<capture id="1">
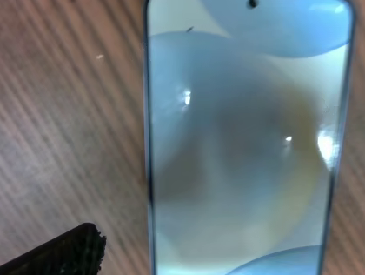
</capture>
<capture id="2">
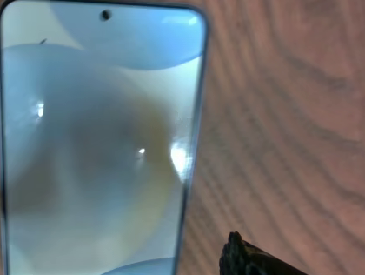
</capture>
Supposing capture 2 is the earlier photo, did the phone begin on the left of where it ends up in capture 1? yes
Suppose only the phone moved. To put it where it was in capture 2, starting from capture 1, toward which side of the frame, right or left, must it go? left
